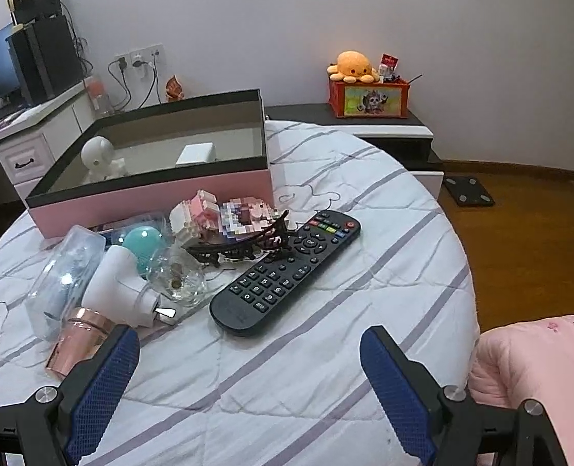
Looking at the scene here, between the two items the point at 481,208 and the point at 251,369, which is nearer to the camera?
the point at 251,369

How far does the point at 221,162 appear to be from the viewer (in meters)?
0.278

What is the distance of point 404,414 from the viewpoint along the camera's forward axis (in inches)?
2.97

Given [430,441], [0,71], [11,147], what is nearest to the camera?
[430,441]

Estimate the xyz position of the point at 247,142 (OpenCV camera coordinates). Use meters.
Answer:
(-0.054, -0.126, 0.428)

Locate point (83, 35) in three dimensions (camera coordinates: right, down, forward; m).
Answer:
(-0.934, -0.975, 1.071)

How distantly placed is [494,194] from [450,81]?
0.661 meters

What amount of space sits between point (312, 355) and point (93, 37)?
163.9cm

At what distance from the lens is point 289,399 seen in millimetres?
171

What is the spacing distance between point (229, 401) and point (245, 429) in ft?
0.071

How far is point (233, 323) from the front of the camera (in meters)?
0.203

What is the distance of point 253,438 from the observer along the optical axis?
15.3cm

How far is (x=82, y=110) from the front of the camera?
1.135 metres

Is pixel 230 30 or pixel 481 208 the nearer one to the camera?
pixel 230 30

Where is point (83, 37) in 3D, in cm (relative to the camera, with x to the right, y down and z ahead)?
(-93.5, -96.8, 107.6)

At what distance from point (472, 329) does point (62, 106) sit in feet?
4.800

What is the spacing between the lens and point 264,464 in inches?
5.53

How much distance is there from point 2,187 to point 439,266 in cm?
250.1

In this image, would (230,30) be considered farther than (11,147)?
Yes

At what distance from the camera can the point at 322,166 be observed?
1.208 ft

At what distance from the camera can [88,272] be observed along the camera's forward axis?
20.5 cm

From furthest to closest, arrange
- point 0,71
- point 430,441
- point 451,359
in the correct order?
point 0,71 > point 451,359 > point 430,441

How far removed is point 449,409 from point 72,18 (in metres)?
1.765
